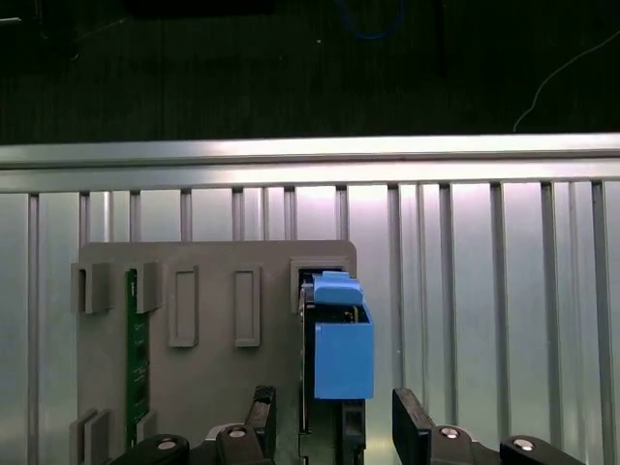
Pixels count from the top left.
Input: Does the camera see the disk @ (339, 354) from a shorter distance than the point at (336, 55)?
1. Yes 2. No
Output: 1
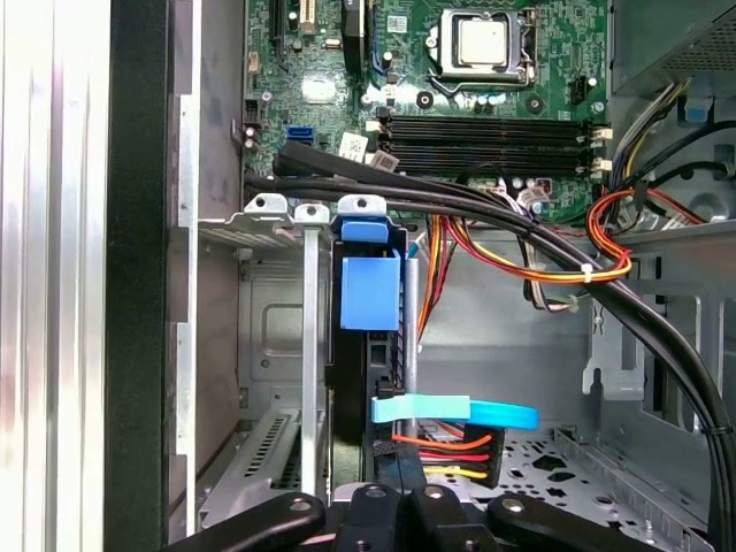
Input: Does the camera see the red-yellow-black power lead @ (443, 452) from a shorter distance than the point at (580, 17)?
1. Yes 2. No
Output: 1
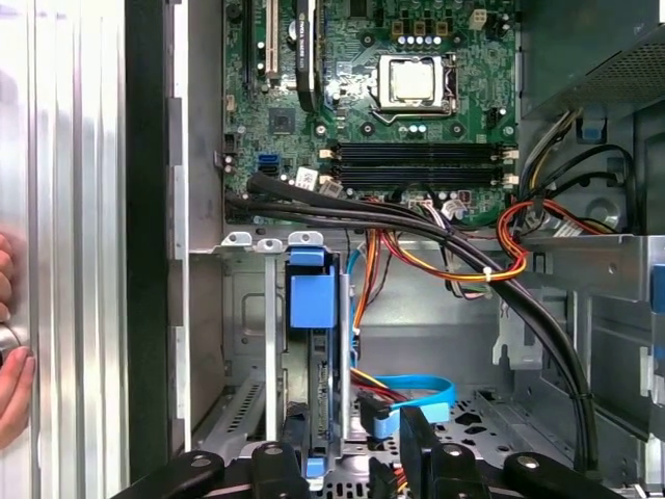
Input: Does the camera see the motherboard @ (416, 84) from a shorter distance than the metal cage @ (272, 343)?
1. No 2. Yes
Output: 1
